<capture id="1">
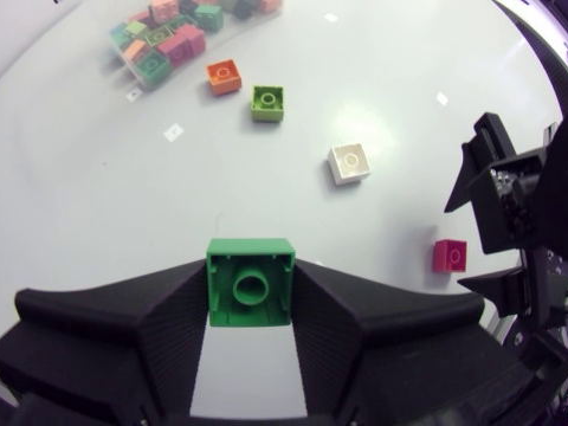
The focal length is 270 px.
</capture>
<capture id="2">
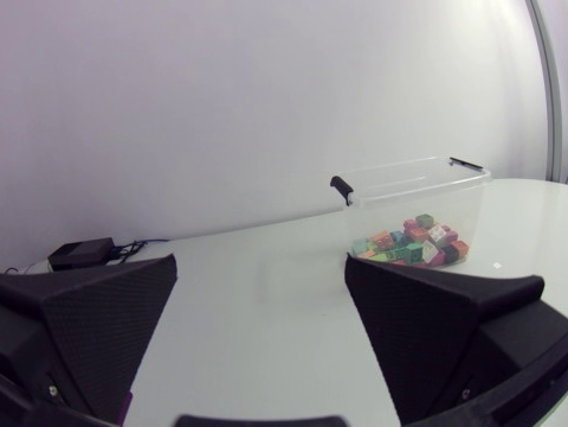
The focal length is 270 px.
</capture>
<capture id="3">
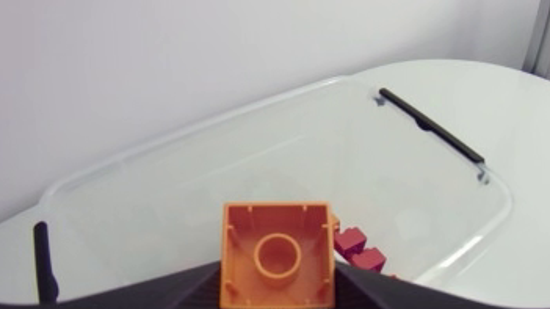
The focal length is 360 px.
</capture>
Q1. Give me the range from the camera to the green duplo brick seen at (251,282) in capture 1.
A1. Roughly 10.3 cm from the viewpoint.

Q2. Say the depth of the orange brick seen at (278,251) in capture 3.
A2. About 9.9 cm.

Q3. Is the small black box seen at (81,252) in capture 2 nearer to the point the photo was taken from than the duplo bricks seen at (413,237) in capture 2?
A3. no

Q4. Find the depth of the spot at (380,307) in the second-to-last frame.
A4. 8.0 cm, roughly.

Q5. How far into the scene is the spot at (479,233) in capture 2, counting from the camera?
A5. Roughly 52.1 cm from the viewpoint.

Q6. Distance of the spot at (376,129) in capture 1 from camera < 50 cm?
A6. yes

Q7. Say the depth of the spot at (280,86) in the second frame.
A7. 68.6 cm.

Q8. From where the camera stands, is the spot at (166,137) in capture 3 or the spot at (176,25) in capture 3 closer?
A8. the spot at (166,137) in capture 3

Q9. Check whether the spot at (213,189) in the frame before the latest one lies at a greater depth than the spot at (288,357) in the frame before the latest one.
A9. yes

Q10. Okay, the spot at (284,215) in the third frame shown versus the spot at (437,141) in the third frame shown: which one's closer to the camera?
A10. The spot at (284,215) in the third frame shown.

